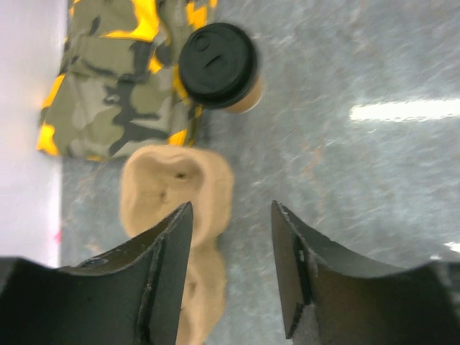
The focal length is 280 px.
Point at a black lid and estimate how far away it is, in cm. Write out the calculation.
Position in the image: (218, 59)
Edge pixels: (218, 23), (218, 107)
Size in the image = 107 - 23 = 84 px
Actual size ~ 8.3 cm
Depth = focal length * actual size / size in the image = 280 * 8.3 / 84 = 27.7 cm
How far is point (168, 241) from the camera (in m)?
0.096
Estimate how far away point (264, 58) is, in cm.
36.9
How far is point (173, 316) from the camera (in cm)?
10.4
